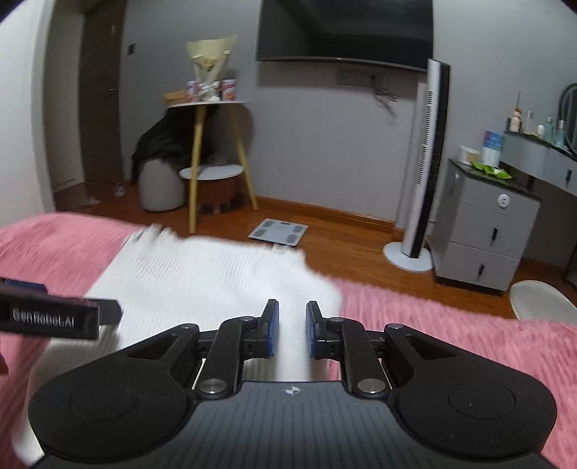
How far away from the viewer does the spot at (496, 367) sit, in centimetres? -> roughly 5.2 cm
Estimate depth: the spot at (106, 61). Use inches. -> roughly 66.0 in
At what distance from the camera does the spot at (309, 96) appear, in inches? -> roughly 55.3 in
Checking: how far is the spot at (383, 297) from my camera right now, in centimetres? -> roughly 27.4 cm
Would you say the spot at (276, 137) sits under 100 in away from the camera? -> yes
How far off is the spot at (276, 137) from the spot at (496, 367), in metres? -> roughly 1.685 m
